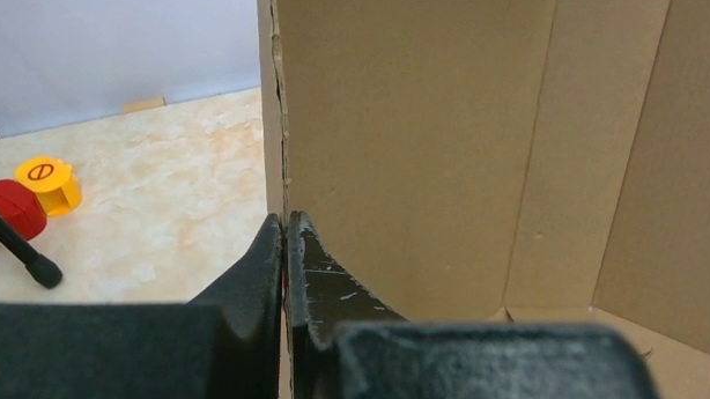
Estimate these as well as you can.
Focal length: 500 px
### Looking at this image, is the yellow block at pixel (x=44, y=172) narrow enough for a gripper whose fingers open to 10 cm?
yes

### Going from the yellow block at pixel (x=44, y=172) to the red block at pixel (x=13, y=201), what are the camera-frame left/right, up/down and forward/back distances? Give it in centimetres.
1.4 cm left, 2.4 cm down and 2.9 cm back

